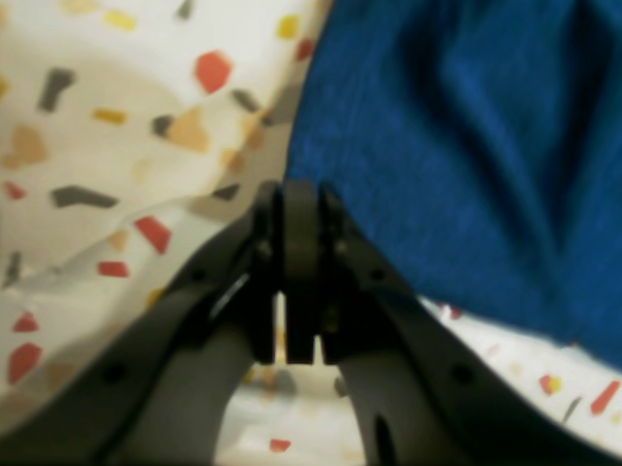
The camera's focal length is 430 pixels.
Input: Which one is closer up, the spot at pixel x=505, y=364 or the spot at pixel x=180, y=134? Use a full sentence.
Output: Comparing how far the spot at pixel x=505, y=364 and the spot at pixel x=180, y=134 are from the camera, the nearer is the spot at pixel x=180, y=134.
Input: The spot at pixel x=97, y=1 is how far from the spot at pixel x=191, y=207? Reply in plain English.
Output: Straight-line distance, the spot at pixel x=191, y=207 to the spot at pixel x=97, y=1: 7.0 cm.
Input: Figure out whether the spot at pixel x=191, y=207 or the spot at pixel x=356, y=251 is nearer the camera. Use a full sentence.
Output: Comparing how far the spot at pixel x=356, y=251 and the spot at pixel x=191, y=207 are from the camera, the nearer is the spot at pixel x=356, y=251.
Input: In this picture, how far from the camera is the spot at pixel x=97, y=1? Use a full sentence.
Output: The depth of the spot at pixel x=97, y=1 is 13.0 cm.
Input: What's the camera's distance to the spot at pixel x=296, y=102? Use a full sentence.
Output: The estimated depth of the spot at pixel x=296, y=102 from the camera is 15.2 cm.
